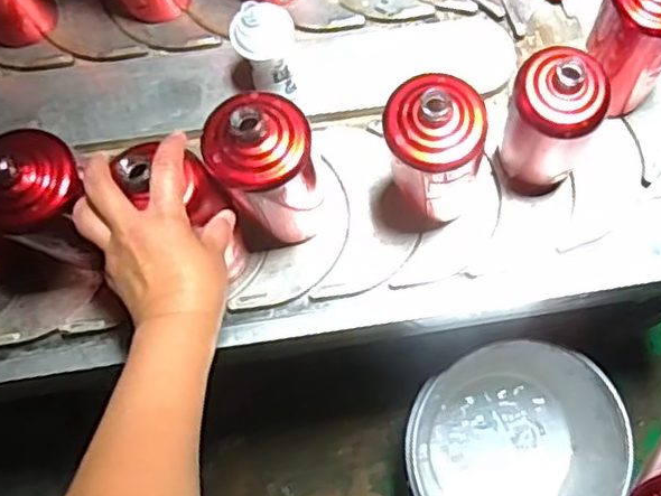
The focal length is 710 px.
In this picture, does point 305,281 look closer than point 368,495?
Yes

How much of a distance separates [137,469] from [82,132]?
462mm

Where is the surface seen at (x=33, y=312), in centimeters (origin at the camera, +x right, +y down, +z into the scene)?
(-27.3, 6.2, 74.8)

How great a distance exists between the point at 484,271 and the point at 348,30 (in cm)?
29.9

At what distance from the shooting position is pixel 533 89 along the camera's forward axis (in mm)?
554

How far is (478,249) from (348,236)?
0.132 m

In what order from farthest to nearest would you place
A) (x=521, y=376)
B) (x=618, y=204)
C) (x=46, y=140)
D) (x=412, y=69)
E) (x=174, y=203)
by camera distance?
(x=521, y=376) → (x=412, y=69) → (x=618, y=204) → (x=46, y=140) → (x=174, y=203)

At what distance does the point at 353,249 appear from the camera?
0.717 m

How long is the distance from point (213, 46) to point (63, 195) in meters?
0.273

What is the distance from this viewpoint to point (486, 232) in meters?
0.713

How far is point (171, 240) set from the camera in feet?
1.750

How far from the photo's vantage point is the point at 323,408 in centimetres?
136.9

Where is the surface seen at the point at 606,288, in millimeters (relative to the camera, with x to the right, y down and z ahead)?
(289, 43, 706)

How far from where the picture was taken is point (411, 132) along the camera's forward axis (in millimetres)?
553

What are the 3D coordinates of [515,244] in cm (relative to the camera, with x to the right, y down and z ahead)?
(19.3, -0.3, 71.6)

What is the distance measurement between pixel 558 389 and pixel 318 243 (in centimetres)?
72.9

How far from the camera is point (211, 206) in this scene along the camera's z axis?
0.604 m

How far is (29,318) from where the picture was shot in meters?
0.744

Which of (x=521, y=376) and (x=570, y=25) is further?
(x=521, y=376)

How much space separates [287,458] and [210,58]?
32.67 inches

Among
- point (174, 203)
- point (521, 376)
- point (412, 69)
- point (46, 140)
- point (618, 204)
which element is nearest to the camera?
point (174, 203)

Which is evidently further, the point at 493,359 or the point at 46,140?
the point at 493,359

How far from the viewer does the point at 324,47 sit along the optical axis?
76.7 cm
